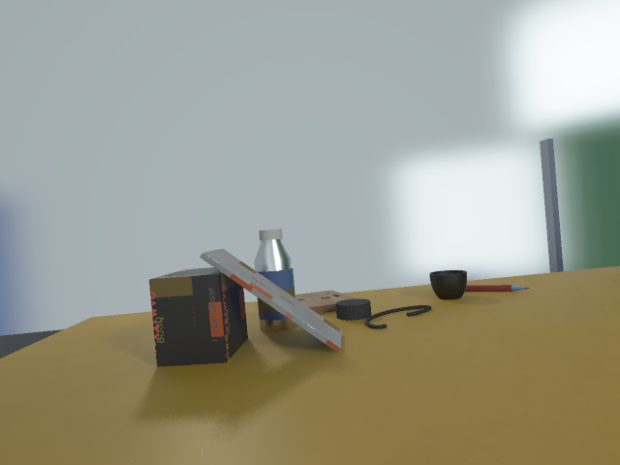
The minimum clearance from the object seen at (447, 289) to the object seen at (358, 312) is 122 millimetres.
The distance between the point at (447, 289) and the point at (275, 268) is 270 millimetres.
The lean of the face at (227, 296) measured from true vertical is 0°.
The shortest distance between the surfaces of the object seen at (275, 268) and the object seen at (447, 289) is 224 millimetres.
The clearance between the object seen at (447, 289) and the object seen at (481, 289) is 27 millimetres.
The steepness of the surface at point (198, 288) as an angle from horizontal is 90°.
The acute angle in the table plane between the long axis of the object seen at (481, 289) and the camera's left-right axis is 30°.
